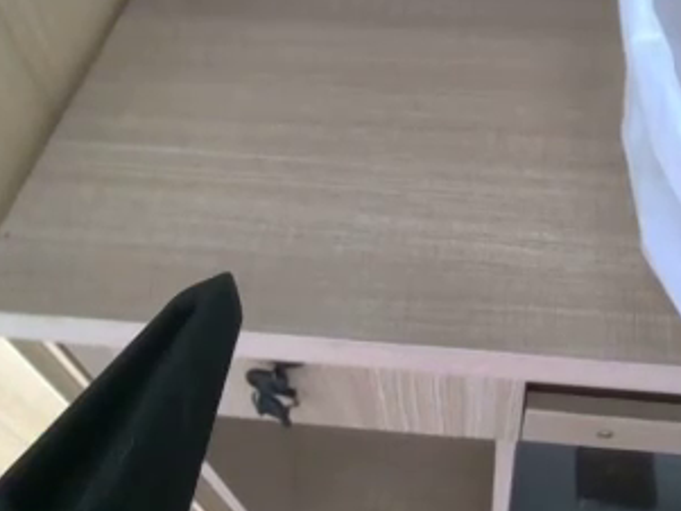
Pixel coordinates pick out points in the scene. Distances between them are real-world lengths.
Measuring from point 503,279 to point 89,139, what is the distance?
0.950 feet

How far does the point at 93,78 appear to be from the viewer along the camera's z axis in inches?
22.47

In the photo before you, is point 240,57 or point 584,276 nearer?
point 584,276

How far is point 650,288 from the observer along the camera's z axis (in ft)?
1.317

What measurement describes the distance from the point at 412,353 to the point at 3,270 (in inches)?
9.56

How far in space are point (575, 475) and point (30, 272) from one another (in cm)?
84.0

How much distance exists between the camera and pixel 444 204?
1.502 feet

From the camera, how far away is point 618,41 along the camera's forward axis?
53.6cm

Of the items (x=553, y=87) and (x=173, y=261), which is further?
(x=553, y=87)

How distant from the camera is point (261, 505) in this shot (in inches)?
33.57

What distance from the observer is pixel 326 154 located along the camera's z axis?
496mm

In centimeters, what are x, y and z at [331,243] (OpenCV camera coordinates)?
(-0.3, -0.6, 45.0)

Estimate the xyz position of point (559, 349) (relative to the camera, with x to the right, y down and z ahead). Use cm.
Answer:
(11.6, 4.9, 38.5)

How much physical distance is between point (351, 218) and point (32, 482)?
0.376 m

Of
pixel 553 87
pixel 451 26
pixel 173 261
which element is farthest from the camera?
pixel 451 26

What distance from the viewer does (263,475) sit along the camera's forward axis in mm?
850

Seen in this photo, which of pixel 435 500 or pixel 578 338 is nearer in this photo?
pixel 578 338

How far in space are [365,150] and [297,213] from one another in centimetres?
6.6

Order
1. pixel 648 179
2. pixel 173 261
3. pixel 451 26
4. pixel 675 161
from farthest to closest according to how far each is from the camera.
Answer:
pixel 451 26
pixel 173 261
pixel 648 179
pixel 675 161

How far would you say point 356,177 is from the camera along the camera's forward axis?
1.579ft

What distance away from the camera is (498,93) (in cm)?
51.5

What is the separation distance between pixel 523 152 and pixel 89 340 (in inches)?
11.13

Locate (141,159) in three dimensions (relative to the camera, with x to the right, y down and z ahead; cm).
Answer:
(-12.3, -5.9, 51.3)
